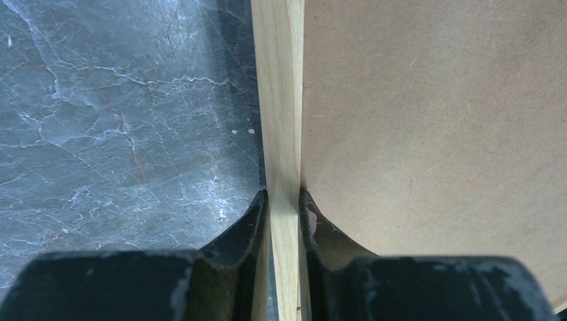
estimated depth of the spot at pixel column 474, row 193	17 cm
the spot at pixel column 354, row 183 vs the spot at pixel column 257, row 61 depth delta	5 cm
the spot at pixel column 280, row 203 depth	15 cm
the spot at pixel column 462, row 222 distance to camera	19 cm
